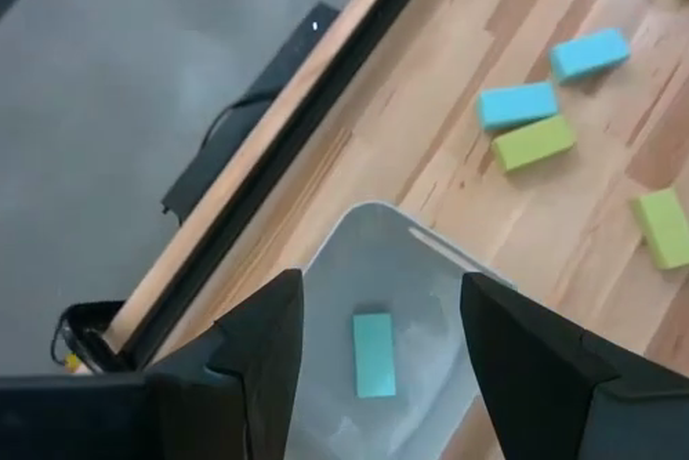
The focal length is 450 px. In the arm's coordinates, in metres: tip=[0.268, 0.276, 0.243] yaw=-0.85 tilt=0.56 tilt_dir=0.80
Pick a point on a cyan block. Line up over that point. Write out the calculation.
Cyan block: at (372, 325)
Spot straight below the gripper: (385, 306)
Offset right in the image: about -0.011 m
Offset up in the image: about -0.014 m
Image right, in the arm's axes = (cos(yaw), sin(yaw)) = (cos(-0.85), sin(-0.85)) = (0.660, -0.751)
Image up, in the arm's axes = (-sin(yaw), cos(yaw)) = (0.751, 0.660)
Move = offset right * image right + offset up * image up = -0.011 * (0.660, -0.751) + (-0.014) * (0.751, 0.660) = (-0.018, -0.001) m
Target = tip + move = (0.268, 0.276) + (-0.018, -0.001) = (0.250, 0.275) m
Length of the move = sqrt((-0.018)^2 + (-0.001)^2) = 0.018 m
Lined up already (within 0.02 m)? 0.018 < 0.02, so yes
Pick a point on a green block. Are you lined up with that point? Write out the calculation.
Green block: at (675, 249)
Spot straight below the gripper: (385, 306)
Offset right in the image: about 0.228 m
Offset up in the image: about 0.043 m
Image right, in the arm's axes = (cos(yaw), sin(yaw)) = (cos(-0.85), sin(-0.85)) = (0.660, -0.751)
Image up, in the arm's axes = (-sin(yaw), cos(yaw)) = (0.751, 0.660)
Move = offset right * image right + offset up * image up = 0.228 * (0.660, -0.751) + 0.043 * (0.751, 0.660) = (0.183, -0.143) m
Target = tip + move = (0.268, 0.276) + (0.183, -0.143) = (0.451, 0.133) m
Length of the move = sqrt(0.183^2 + (-0.143)^2) = 0.232 m
Lined up (within 0.02 m)? 0.232 >= 0.02, so no
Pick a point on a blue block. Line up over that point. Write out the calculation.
Blue block: at (595, 53)
Spot straight below the gripper: (385, 306)
Offset right in the image: about 0.182 m
Offset up in the image: about 0.210 m
Image right, in the arm's axes = (cos(yaw), sin(yaw)) = (cos(-0.85), sin(-0.85)) = (0.660, -0.751)
Image up, in the arm's axes = (-sin(yaw), cos(yaw)) = (0.751, 0.660)
Move = offset right * image right + offset up * image up = 0.182 * (0.660, -0.751) + 0.210 * (0.751, 0.660) = (0.278, 0.002) m
Target = tip + move = (0.268, 0.276) + (0.278, 0.002) = (0.546, 0.278) m
Length of the move = sqrt(0.278^2 + 0.002^2) = 0.278 m
Lined up already (within 0.02 m)? 0.278 >= 0.02, so no
